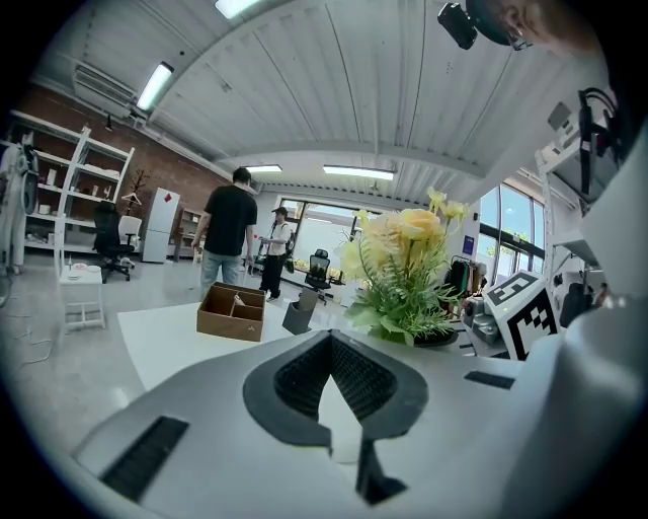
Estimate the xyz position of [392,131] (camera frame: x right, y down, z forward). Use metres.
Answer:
(0.884, -1.675, 1.603)

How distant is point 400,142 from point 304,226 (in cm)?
323.7

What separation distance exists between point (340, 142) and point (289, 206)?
111.19 inches

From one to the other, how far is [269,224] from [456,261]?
506.1 centimetres

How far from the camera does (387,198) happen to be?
3.63 metres

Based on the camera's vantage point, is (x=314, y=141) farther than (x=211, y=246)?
Yes

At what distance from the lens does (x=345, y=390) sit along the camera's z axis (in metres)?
0.08

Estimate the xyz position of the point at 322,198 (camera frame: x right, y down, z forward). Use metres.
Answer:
(-0.098, -1.662, 4.163)

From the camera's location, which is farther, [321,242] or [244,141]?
[321,242]

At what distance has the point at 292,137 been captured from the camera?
220.8cm

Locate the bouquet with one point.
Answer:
(405, 263)

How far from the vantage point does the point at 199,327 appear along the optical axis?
33.5 centimetres

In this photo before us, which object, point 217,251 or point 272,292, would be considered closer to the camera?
point 217,251

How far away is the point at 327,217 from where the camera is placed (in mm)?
4267

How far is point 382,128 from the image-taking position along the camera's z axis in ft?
5.28

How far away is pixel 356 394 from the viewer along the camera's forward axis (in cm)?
7.0

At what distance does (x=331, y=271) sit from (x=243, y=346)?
145.60 inches

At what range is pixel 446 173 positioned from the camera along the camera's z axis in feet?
6.52
